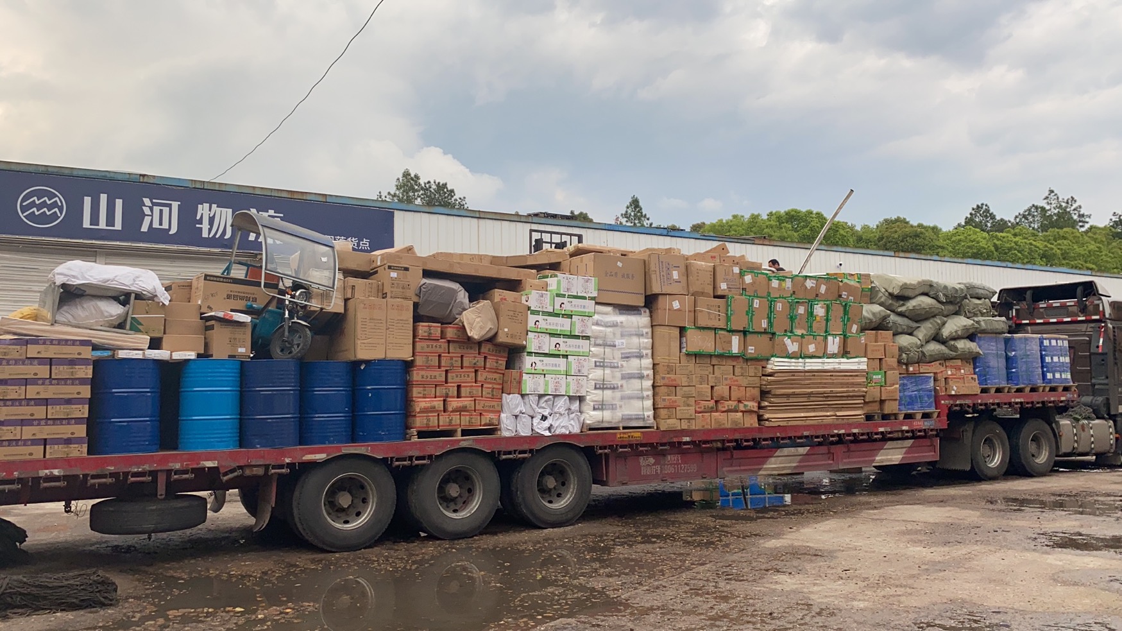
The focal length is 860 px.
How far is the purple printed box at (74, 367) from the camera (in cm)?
730.1
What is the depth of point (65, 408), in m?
7.277
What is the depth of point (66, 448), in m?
7.277
